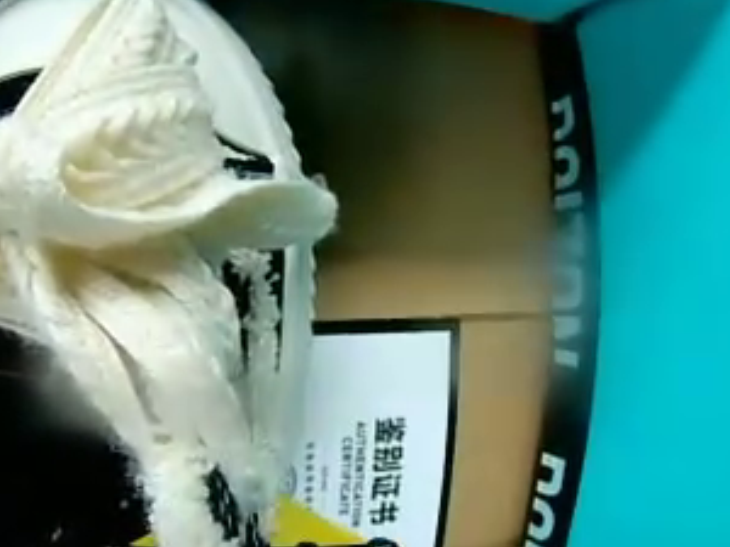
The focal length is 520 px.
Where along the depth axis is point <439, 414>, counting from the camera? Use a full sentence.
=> From where the picture was taken, point <439, 414> is about 20.7 cm away.
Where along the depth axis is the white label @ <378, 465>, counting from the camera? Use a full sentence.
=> From where the picture was taken, the white label @ <378, 465> is about 19.9 cm away.
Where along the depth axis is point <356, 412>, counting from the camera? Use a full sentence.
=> From where the picture was taken, point <356, 412> is about 19.6 cm away.
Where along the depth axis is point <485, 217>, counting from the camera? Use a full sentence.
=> From where the picture was taken, point <485, 217> is about 21.3 cm away.
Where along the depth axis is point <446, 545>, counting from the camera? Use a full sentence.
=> From where the picture was taken, point <446, 545> is about 20.8 cm away.
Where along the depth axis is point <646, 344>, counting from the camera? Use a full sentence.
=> From where the picture was taken, point <646, 344> is about 17.2 cm away.
